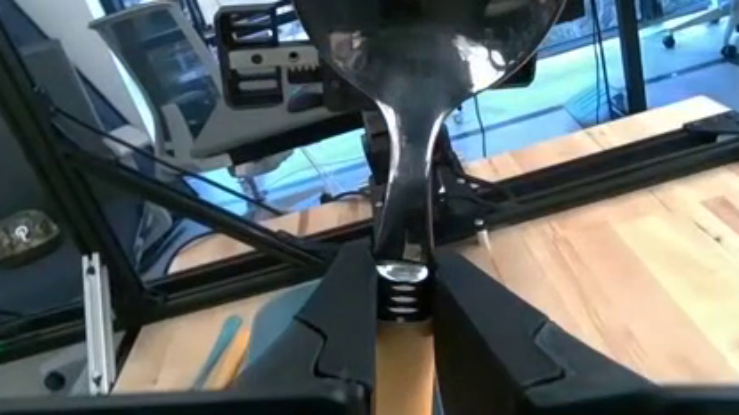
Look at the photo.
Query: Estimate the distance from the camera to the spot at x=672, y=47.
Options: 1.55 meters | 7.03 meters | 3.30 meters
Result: 3.30 meters
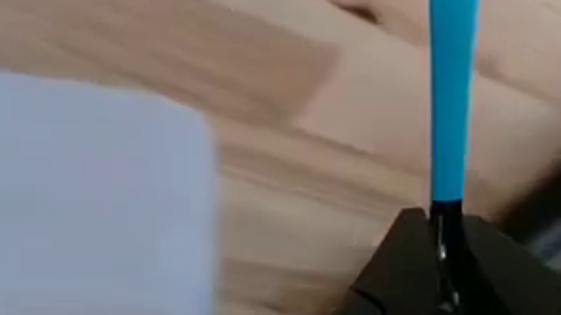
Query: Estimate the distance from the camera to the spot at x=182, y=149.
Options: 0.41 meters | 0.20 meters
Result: 0.20 meters
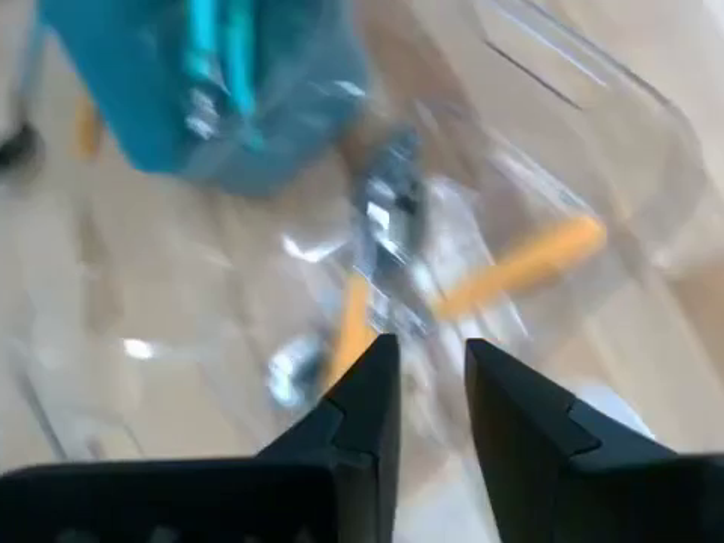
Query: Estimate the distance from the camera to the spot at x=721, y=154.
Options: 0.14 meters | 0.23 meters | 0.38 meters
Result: 0.23 meters
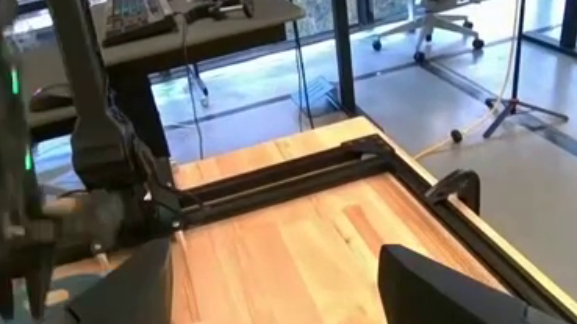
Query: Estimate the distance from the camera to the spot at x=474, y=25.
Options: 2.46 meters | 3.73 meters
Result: 3.73 meters
